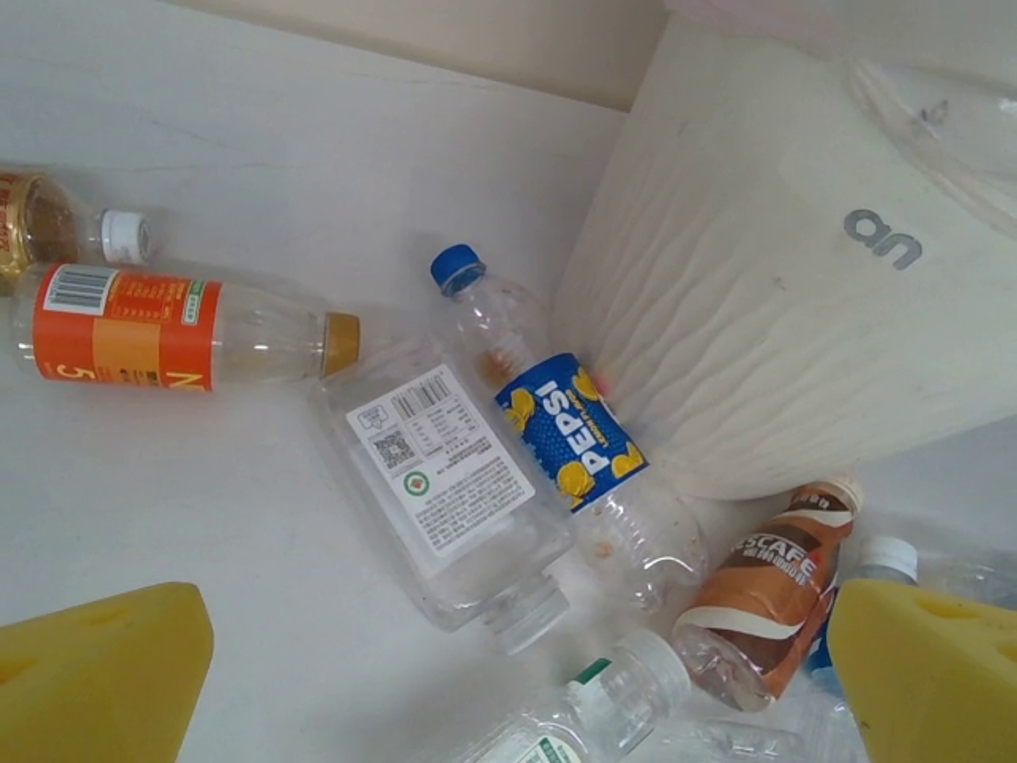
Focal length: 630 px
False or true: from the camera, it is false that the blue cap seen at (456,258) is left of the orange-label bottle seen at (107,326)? true
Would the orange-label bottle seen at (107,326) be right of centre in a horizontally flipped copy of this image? yes
